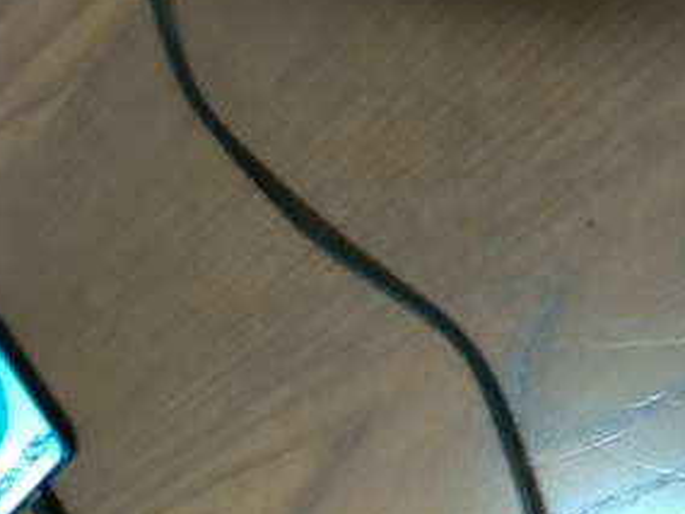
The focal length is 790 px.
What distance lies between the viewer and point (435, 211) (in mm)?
270

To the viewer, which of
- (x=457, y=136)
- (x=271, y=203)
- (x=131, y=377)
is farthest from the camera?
(x=131, y=377)

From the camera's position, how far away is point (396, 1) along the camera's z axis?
27.2 centimetres

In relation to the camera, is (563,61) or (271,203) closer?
(563,61)

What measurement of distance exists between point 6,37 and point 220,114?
0.117 m

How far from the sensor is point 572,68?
0.249 metres

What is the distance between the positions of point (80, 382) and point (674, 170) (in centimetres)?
25.3

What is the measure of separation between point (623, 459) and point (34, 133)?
0.272 m

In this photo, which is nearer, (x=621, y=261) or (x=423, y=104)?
(x=621, y=261)

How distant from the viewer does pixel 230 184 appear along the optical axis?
0.998ft

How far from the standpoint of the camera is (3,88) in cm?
35.0

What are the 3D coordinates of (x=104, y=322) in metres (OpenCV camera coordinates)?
(-0.102, 0.028, 0.335)

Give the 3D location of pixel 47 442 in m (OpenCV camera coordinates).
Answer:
(-0.132, 0.083, 0.343)

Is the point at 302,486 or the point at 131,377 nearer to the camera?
the point at 302,486

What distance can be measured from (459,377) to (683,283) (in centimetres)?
7.8

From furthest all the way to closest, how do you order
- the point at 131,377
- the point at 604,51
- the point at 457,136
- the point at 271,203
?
the point at 131,377
the point at 271,203
the point at 457,136
the point at 604,51

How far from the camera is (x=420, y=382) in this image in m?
0.276

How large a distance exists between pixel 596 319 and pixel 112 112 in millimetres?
207

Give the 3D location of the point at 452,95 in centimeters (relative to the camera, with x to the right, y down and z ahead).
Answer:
(3.7, -5.3, 26.5)

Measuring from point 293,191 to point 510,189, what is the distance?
0.081m

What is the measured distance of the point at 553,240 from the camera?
0.832 ft

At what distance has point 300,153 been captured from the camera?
291 millimetres

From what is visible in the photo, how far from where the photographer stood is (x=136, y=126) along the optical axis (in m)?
0.321
